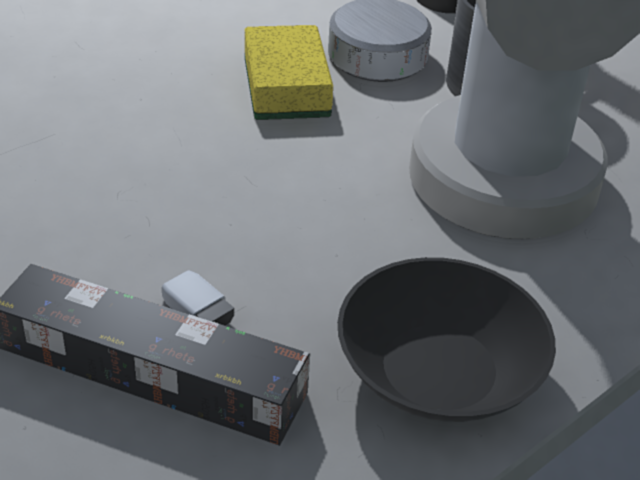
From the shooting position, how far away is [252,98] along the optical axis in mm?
825

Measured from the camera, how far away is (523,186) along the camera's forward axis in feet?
2.353

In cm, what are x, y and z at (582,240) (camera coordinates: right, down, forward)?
(18.2, 0.0, 73.2)

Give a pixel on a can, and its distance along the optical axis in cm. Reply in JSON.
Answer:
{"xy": [379, 39], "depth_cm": 85.3}

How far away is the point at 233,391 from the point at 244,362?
0.067ft

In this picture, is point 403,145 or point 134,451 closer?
point 134,451

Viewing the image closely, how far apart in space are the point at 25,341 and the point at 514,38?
0.339 meters

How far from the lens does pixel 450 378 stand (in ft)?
2.051

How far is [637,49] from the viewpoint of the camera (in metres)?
0.931

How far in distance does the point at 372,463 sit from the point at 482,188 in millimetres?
221

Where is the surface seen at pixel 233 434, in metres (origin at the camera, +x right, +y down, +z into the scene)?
(-0.048, 0.109, 0.591)

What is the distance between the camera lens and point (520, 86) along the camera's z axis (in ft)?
2.229

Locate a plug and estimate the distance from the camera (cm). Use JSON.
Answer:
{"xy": [197, 298], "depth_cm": 65.1}

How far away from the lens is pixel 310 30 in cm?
86.9

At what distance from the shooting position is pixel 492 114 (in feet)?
2.300

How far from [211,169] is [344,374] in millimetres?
215

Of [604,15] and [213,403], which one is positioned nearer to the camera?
[213,403]

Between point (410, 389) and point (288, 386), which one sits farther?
point (410, 389)

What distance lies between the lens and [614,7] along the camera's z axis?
2.046 ft
